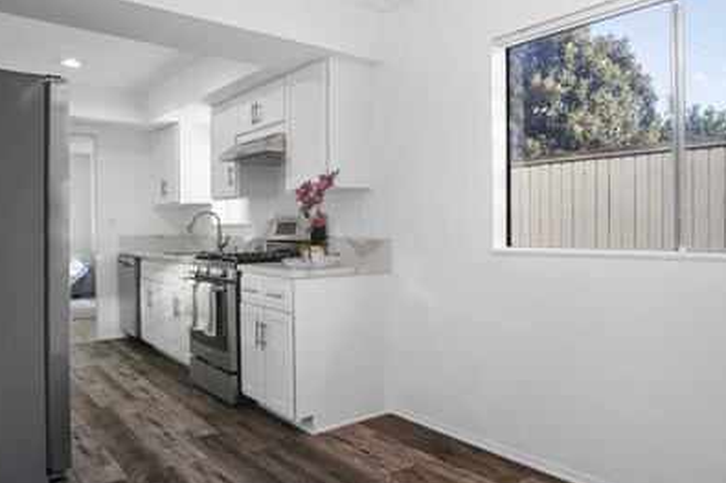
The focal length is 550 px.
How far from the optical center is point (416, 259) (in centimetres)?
338

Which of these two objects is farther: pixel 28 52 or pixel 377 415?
pixel 28 52

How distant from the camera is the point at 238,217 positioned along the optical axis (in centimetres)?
557

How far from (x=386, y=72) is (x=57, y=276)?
7.07 feet

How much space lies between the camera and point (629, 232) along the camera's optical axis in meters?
2.36

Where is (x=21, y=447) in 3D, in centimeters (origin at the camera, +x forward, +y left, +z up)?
(258, 142, -87)

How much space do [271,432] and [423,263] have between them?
1326mm

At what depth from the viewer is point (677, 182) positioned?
7.08ft

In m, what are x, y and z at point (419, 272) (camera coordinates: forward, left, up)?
(3.36, -0.36, -0.19)

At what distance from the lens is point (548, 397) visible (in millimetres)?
2595

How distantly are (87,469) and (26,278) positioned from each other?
1.04 m

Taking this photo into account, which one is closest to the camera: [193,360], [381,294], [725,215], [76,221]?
[725,215]

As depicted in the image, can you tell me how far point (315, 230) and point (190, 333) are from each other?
1.42 meters

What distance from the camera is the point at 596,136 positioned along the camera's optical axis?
2.52m

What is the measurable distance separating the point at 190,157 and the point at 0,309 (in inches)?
142

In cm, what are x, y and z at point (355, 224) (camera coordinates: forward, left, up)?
(386, 3, 12)

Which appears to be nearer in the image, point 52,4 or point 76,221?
point 52,4

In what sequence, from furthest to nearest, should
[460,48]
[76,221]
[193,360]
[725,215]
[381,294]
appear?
[76,221], [193,360], [381,294], [460,48], [725,215]

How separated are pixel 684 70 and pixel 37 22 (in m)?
4.19

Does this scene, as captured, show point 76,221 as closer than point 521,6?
No

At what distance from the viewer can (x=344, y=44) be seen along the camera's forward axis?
11.2 feet

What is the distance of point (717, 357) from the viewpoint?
1.96 meters

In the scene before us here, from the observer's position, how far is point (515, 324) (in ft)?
9.05
